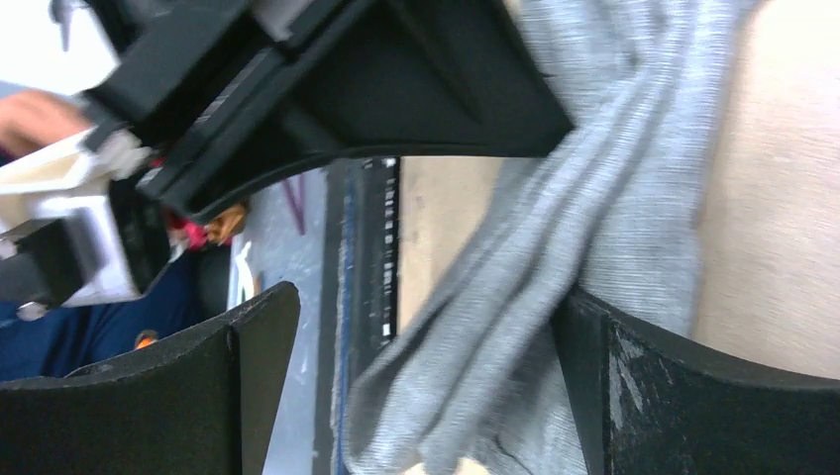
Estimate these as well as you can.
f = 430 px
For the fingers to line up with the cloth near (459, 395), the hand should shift 1.2 centimetres right.
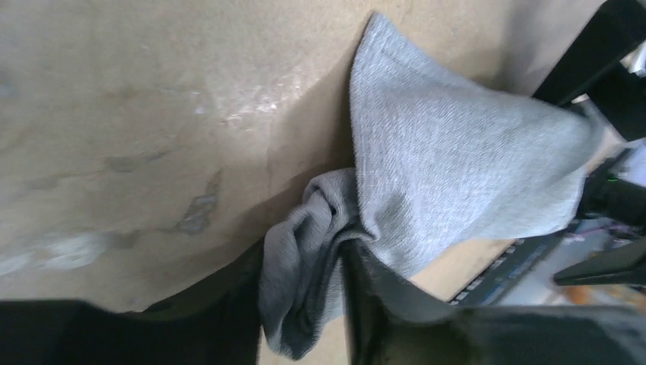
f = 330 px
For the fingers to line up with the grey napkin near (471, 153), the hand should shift 7.4 centimetres right.
